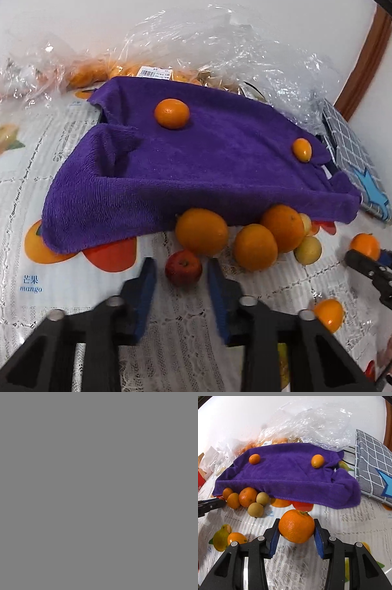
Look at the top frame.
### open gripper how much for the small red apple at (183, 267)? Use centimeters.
2.3 centimeters wide.

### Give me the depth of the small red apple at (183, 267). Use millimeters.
115 millimeters from the camera.

